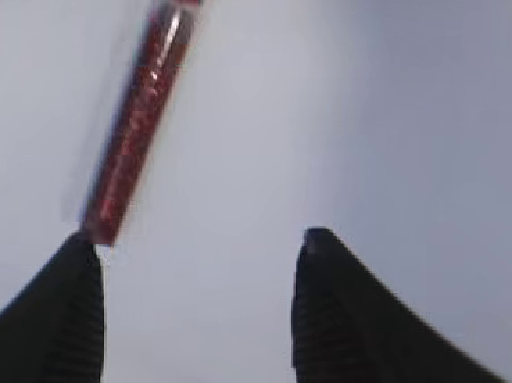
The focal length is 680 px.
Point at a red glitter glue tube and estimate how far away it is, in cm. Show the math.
Location: (165, 36)
Opposite edges: (137, 60), (177, 74)
Size in pixels = sqrt((177 - 137)^2 + (74 - 60)^2) = 42 px
True size ≈ 1.4 cm
Distance = focal length * true size / size in pixels = 680 * 1.4 / 42 = 22.7 cm
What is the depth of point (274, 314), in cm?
26.7
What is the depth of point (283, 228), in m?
0.250
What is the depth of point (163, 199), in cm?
24.5
